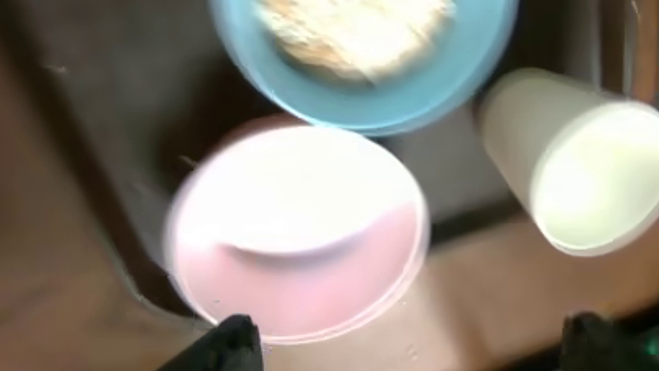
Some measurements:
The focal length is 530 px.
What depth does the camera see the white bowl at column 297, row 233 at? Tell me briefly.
Around 0.306 m.
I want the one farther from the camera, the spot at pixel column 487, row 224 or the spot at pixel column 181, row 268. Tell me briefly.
The spot at pixel column 487, row 224, by depth.
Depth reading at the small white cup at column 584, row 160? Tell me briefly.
The depth is 0.256 m.
